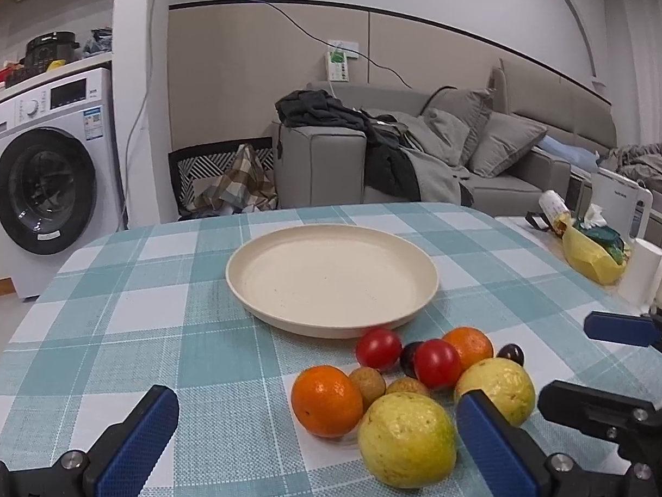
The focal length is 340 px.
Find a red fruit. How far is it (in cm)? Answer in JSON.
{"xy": [378, 350], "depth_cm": 21.6}
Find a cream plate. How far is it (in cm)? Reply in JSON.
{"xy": [330, 281], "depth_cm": 32.7}
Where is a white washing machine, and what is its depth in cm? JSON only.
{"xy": [46, 143], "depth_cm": 78.7}
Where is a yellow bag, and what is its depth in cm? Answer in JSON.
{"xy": [584, 254], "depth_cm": 51.9}
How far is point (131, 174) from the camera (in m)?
1.01
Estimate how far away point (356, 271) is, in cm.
34.5
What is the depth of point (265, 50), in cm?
131.4
